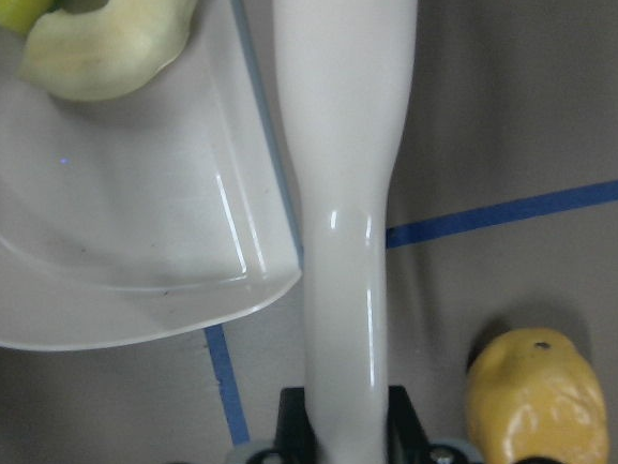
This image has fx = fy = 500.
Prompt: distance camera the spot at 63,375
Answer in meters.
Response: 0.267

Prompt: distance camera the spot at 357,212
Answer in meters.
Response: 0.137

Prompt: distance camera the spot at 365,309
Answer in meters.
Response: 0.136

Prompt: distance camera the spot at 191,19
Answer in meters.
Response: 0.215

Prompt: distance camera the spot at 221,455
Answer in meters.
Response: 0.265

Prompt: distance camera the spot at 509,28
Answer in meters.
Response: 0.225

